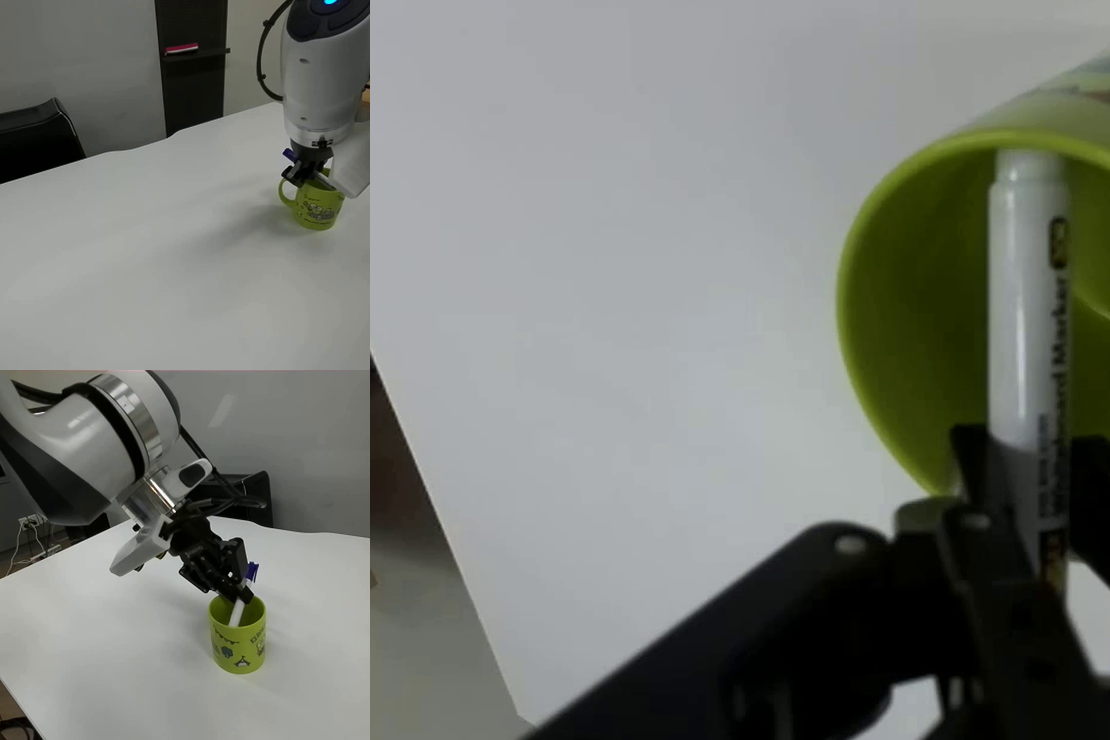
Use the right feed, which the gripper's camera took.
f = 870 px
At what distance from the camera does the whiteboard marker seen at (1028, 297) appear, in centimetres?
~14.1 cm.
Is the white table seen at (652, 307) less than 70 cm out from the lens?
Yes.
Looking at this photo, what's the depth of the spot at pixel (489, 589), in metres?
~0.664 m.
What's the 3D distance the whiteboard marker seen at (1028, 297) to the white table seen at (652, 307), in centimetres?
~24.9 cm.
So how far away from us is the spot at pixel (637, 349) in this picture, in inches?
~15.7 in.
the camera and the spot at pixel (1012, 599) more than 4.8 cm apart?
Yes.
